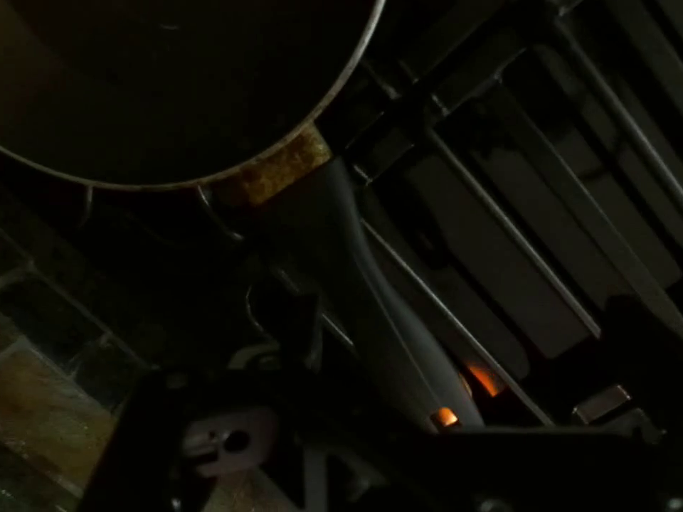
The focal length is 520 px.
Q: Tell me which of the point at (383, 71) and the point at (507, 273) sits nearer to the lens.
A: point at (383, 71)
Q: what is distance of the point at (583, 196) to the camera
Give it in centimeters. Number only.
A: 25.7
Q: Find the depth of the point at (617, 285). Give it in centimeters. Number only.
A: 27.4
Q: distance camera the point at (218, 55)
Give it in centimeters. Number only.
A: 21.5
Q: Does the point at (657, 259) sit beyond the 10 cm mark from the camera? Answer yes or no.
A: yes
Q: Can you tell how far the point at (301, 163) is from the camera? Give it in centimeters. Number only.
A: 20.0
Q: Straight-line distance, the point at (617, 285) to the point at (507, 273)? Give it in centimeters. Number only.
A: 5.9
